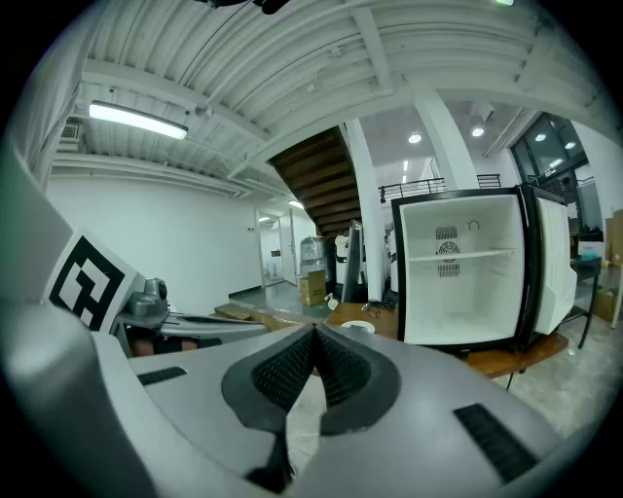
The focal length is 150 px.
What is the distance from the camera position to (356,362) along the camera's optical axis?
2.54 inches

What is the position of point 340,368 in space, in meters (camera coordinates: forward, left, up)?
(0.075, -0.016, -0.069)

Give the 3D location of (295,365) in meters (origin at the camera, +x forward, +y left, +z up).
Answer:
(0.078, 0.012, -0.069)

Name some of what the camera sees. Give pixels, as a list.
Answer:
- white ribbed ceiling (244, 59)

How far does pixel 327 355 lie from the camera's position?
0.286 ft

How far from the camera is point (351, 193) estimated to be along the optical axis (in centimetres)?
355.5

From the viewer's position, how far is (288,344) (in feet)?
0.248

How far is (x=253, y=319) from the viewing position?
109.70 inches

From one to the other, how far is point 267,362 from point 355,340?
5.0cm

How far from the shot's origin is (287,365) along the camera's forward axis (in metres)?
0.073

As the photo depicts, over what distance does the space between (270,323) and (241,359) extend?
2.911m

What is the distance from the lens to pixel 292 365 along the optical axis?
76 mm

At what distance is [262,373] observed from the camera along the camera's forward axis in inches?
2.26
